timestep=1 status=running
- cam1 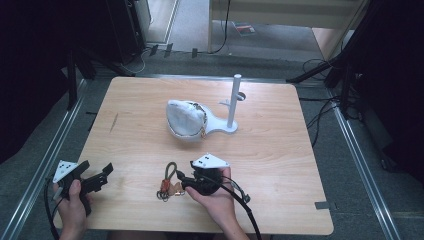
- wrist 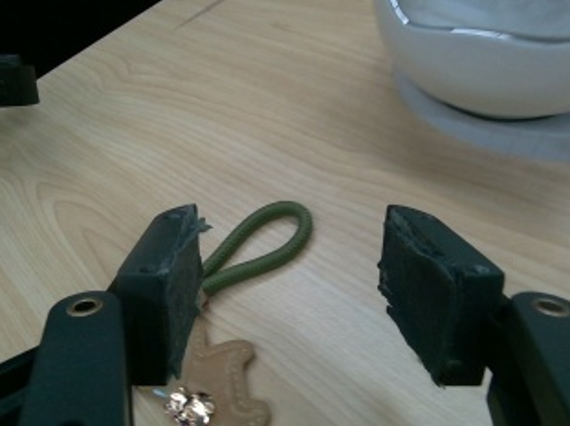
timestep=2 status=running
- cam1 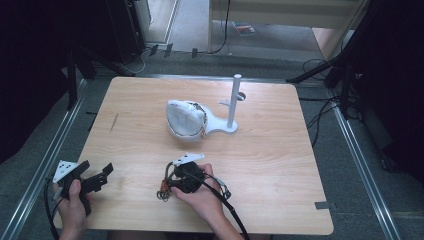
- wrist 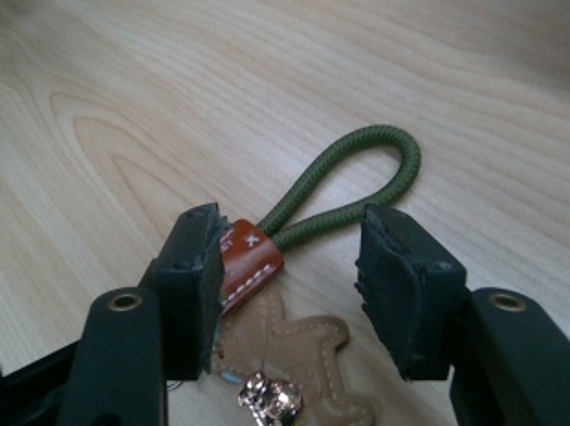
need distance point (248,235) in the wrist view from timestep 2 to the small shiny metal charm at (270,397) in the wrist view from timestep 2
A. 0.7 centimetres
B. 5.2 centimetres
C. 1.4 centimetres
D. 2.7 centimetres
B.
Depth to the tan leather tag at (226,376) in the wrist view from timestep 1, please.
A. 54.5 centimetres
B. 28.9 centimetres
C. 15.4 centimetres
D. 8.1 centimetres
C.
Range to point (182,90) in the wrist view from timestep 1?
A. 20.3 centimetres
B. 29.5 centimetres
B.
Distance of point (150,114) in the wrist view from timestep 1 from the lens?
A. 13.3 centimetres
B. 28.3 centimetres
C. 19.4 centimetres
B.
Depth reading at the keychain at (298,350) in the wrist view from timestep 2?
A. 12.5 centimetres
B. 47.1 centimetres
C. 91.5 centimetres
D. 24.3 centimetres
A.
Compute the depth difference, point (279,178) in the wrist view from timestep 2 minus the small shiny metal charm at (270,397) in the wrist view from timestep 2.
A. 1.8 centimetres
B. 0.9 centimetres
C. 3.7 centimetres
C.
